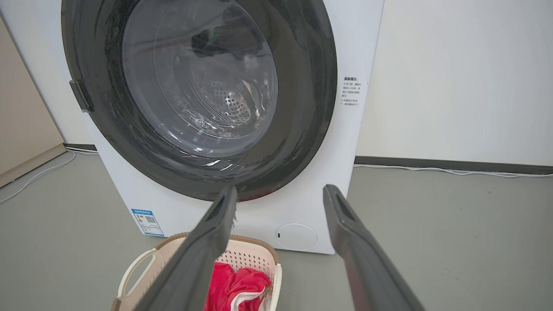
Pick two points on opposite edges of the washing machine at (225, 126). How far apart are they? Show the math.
Actual size ~ 60.2 cm
Edge pixels: (86, 126), (359, 126)
Size in the image = 359 - 86 = 273 px
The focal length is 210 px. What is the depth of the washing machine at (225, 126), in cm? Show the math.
Distance from the camera = focal length * actual size / size in the image = 210 * 60.2 / 273 = 46.3 cm
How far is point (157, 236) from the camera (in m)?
0.705
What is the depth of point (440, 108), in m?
0.899
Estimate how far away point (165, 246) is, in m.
0.505
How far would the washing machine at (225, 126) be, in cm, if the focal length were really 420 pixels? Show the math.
Distance from the camera = focal length * actual size / size in the image = 420 * 60.2 / 273 = 92.6 cm
